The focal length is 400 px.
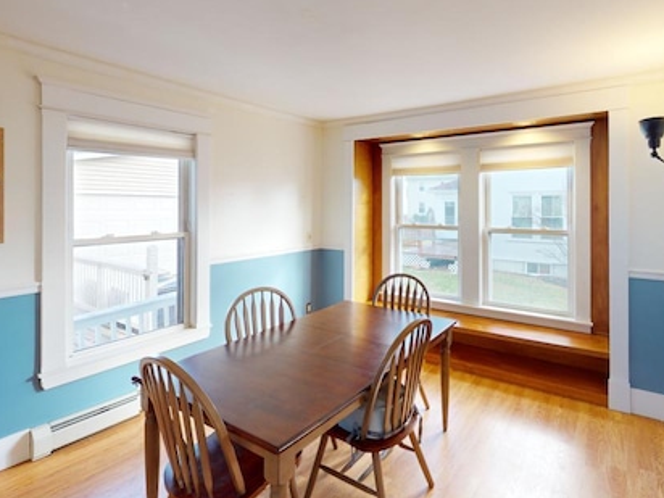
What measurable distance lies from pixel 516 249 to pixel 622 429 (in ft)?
5.35

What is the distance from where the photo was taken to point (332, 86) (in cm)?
300

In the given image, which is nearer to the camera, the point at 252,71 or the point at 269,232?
the point at 252,71

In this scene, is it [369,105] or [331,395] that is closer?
[331,395]

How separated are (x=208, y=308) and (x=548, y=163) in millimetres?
3087

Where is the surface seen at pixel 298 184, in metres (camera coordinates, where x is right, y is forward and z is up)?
(-0.30, 4.12, 0.65)

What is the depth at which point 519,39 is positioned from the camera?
2080 millimetres

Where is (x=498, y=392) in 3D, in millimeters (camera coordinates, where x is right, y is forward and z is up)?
(1327, 3005, -1129)

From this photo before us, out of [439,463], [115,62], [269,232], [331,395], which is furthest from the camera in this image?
[269,232]

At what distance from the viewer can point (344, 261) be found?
4161 mm

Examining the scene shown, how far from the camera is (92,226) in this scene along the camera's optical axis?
111 inches

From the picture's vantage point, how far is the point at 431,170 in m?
3.93

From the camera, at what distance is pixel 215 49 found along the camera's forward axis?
95.2 inches

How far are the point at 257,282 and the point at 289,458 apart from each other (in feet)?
8.38

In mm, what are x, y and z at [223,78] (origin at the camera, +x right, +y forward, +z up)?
(-739, 2935, 1203)

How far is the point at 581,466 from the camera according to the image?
81.5 inches

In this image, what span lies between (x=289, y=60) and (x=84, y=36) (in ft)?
3.55

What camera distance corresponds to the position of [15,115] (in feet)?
7.94

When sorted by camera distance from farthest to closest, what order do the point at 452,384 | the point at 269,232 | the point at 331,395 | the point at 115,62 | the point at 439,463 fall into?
the point at 269,232, the point at 452,384, the point at 115,62, the point at 439,463, the point at 331,395

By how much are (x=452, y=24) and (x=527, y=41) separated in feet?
1.62

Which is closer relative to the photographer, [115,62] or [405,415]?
[405,415]

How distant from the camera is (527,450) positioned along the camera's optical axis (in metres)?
2.25

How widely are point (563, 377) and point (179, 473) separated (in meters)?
2.85
